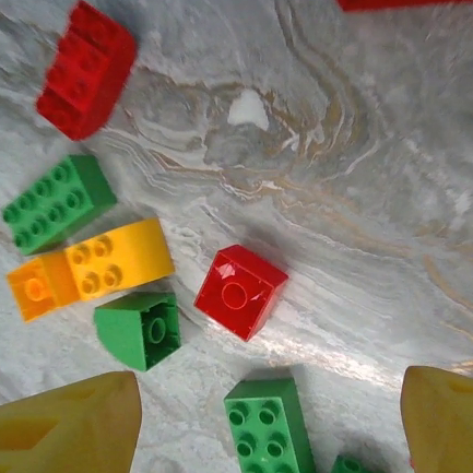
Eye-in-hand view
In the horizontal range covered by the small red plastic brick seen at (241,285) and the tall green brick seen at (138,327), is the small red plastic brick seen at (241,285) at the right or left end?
Right.
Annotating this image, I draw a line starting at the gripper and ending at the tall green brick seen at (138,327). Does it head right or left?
Left.
